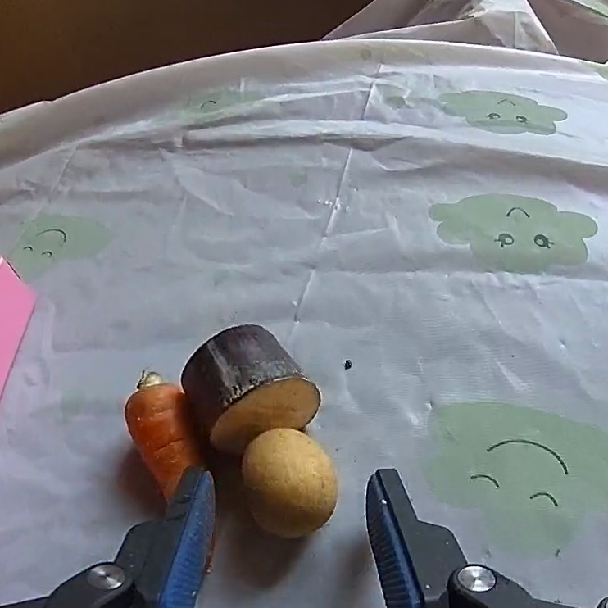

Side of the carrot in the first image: left.
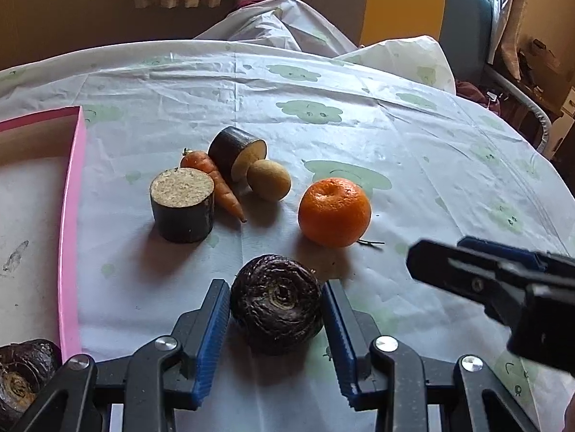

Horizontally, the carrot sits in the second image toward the left.
